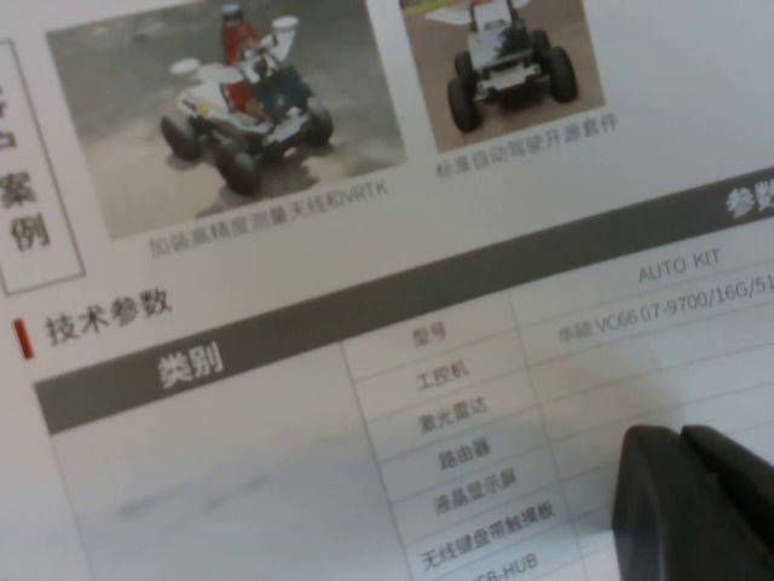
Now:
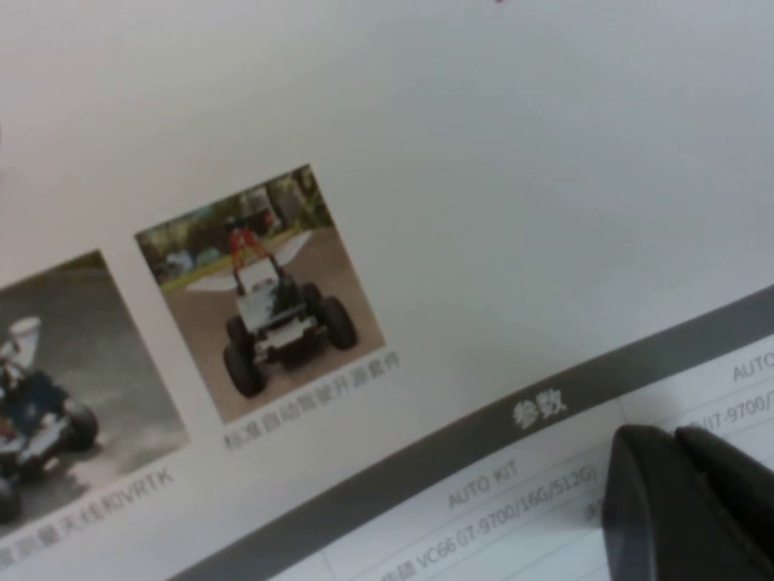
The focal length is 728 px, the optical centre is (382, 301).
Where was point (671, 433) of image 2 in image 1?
on the gripper
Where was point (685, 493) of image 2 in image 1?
on the gripper
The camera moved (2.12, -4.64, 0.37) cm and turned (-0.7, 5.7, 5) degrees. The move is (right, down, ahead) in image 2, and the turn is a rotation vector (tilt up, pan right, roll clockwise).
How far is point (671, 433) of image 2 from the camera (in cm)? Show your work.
Same point in image 1: it moves with the camera, so can't triangulate
Estimated depth ≈ 11.8 cm
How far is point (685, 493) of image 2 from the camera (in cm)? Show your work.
Same point in image 1: it moves with the camera, so can't triangulate
Estimated depth ≈ 8.9 cm
